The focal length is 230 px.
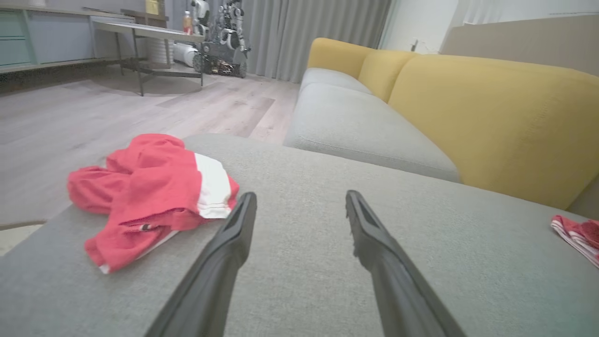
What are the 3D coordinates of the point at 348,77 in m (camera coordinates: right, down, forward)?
(0.494, -1.018, 2.283)

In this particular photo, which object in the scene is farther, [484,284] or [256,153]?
[256,153]

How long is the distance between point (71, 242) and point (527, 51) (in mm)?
1545

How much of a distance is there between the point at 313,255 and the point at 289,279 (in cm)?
3.8

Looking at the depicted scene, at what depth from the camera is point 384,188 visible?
39.9 centimetres

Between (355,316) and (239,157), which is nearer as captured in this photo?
(355,316)

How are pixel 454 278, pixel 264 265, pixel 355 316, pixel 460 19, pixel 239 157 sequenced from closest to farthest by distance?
pixel 355 316 < pixel 264 265 < pixel 454 278 < pixel 239 157 < pixel 460 19

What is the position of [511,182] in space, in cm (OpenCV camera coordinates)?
(60.6, 1.1, 63.2)

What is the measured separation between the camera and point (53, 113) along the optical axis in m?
1.21

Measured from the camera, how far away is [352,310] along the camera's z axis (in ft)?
0.69

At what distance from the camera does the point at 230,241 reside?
0.08 m

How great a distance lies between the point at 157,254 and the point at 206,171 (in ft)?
0.40

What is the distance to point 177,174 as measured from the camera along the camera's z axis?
0.27m

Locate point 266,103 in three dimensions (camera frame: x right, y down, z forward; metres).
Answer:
(-0.314, -0.729, 2.199)

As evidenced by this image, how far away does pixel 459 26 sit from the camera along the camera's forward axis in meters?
1.51

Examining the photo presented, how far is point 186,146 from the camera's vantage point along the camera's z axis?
1.428 ft

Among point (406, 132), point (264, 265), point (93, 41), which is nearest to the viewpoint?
point (264, 265)

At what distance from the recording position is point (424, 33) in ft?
6.23

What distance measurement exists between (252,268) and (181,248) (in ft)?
0.25

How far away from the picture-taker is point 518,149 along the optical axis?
0.60m

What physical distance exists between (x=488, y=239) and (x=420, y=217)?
0.324ft

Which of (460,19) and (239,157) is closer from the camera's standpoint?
(239,157)

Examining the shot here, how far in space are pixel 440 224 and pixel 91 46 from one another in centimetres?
261.0
